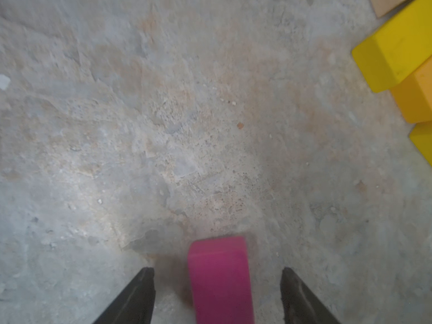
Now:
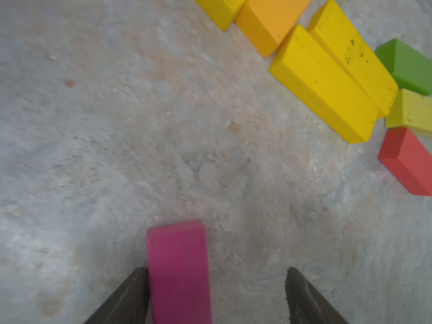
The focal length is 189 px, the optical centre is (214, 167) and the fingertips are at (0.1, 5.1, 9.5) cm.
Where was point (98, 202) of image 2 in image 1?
[237, 228]
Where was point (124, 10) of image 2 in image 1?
[293, 67]
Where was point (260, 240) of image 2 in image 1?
[359, 300]
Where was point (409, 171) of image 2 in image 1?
out of view
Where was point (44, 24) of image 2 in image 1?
[233, 75]
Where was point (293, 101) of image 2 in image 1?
[426, 171]
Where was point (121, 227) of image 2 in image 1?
[249, 254]
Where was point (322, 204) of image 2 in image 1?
[430, 284]
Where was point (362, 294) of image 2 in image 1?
out of view
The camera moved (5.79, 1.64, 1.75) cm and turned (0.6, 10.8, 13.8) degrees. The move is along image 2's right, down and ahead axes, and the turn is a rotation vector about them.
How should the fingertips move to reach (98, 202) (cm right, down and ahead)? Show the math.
Match in image 1: (237, 228)
Lens distortion: small
With the camera's turn undone = (237, 228) rotated by (-0.6, -10.8, -13.8) degrees = (216, 226)
Shift in x = 216 - 98 = 118 px
Pixels from centre = 216 - 214 = 2 px
Depth = (focal length * move right - pixels from centre * move ahead) / shift = (189 * 5.79 - 2 * 1.75) / 118 = (1094.31 - 3.5) / 118 = 1090.81 / 118 = 9.2 cm
Right of the camera = (x - centre x) * depth / focal length = (98 - 214) * 9.2 / 189 = -5.6 cm
Down from the camera = (y - centre y) * depth / focal length = (202 - 167) * 9.2 / 189 = 1.7 cm
Offset = (right, down, depth) - fingertips = (-5.6, 1.7, 9.2) - (0.1, 5.1, 9.5) = (-5.7, -3.4, -0.3) cm
Between the fingers? no
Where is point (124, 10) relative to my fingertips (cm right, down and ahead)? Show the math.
Match in image 1: (293, 67)
Lens distortion: small
With the camera's turn undone = (293, 67) rotated by (-0.6, -10.8, -13.8) degrees = (230, 63)
Shift in x = 230 - 124 = 106 px
Pixels from centre = 230 - 214 = 16 px
Depth = (focal length * move right - pixels from centre * move ahead) / shift = (189 * 5.79 - 16 * 1.75) / 106 = (1094.31 - 28) / 106 = 1066.31 / 106 = 10.1 cm
Right of the camera ≈ -4.8 cm
Down from the camera ≈ -7.9 cm
Offset = (right, down, depth) - fingertips = (-4.8, -7.9, 10.1) - (0.1, 5.1, 9.5) = (-4.9, -13.0, 0.6) cm
Between the fingers? no
